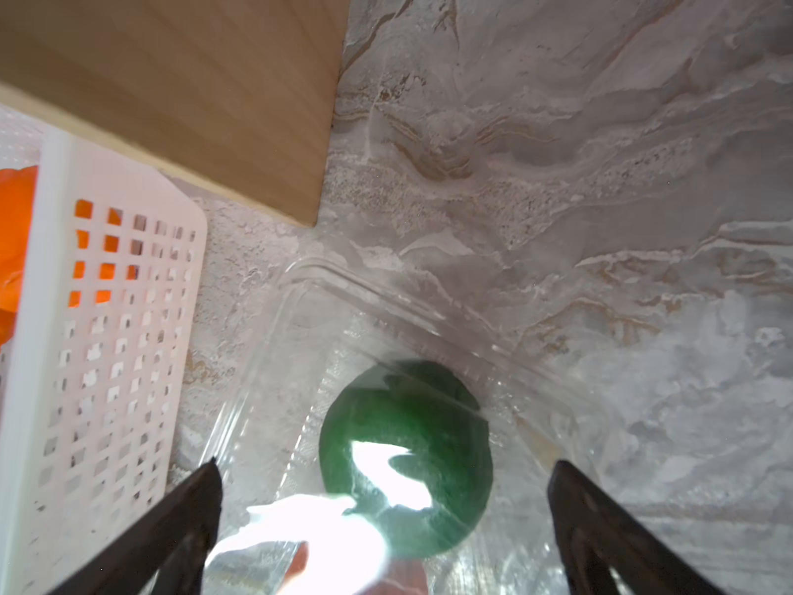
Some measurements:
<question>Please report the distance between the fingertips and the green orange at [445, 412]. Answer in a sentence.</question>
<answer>The straight-line distance between the gripper tips and the green orange at [445, 412] is 0.037 m.</answer>
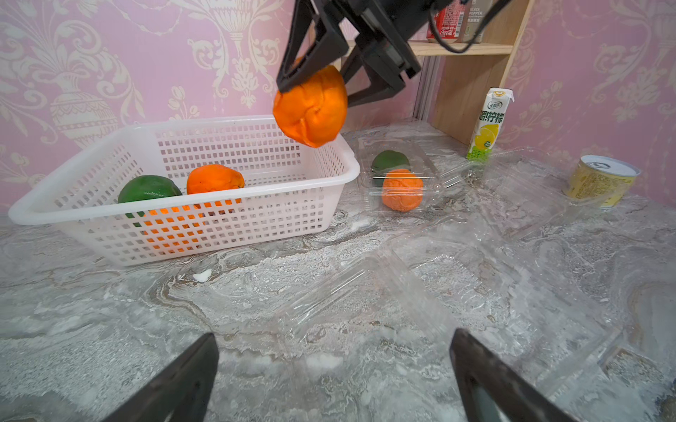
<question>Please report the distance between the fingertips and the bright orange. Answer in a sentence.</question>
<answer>The straight-line distance between the gripper tips and the bright orange is 0.300 m.</answer>
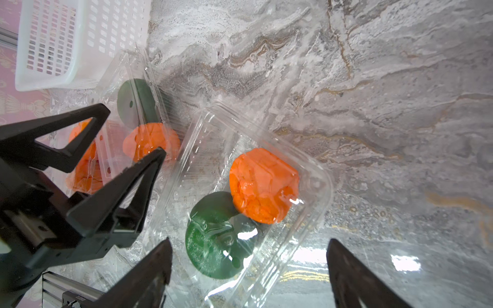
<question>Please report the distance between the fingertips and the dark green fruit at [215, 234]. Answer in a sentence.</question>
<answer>The straight-line distance between the gripper tips and the dark green fruit at [215, 234] is 0.057 m.</answer>
